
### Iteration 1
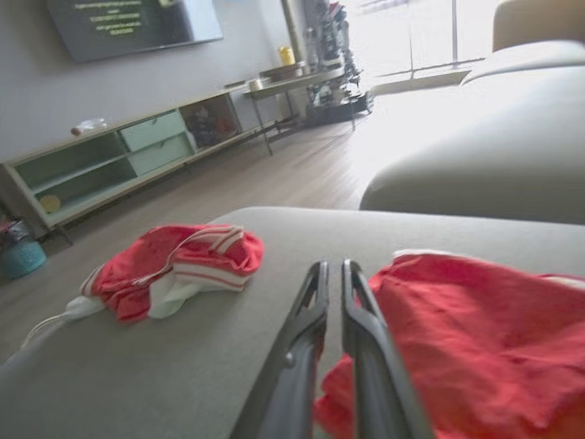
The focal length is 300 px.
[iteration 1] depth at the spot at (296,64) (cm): 296

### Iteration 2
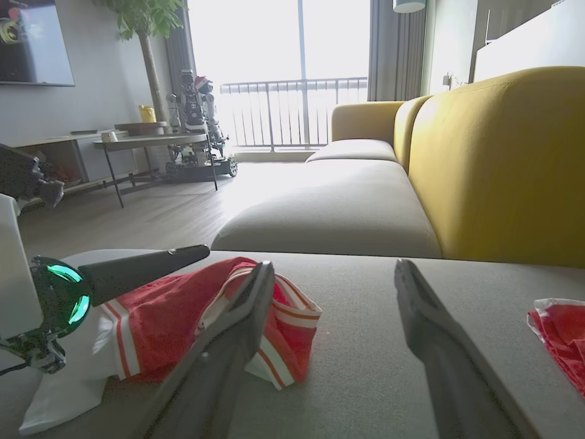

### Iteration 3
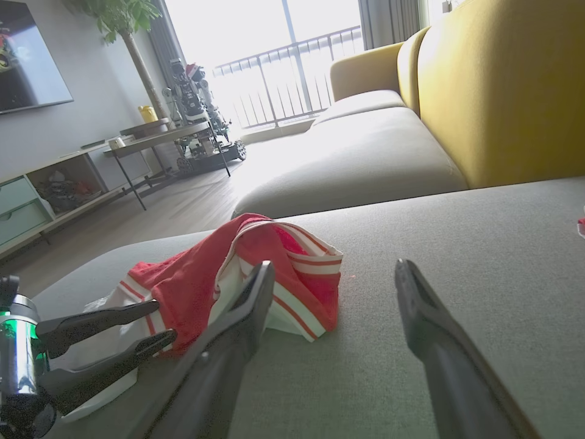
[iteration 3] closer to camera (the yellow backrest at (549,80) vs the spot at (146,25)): yellow backrest at (549,80)
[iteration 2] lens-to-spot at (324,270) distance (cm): 46
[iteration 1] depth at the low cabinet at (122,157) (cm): 207
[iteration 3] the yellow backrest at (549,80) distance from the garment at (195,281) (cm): 59
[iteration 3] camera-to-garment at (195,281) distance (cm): 28
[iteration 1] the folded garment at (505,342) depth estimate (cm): 14
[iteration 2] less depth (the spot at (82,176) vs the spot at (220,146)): spot at (82,176)
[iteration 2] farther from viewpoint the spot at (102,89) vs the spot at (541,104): spot at (102,89)
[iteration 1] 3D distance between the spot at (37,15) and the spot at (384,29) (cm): 322
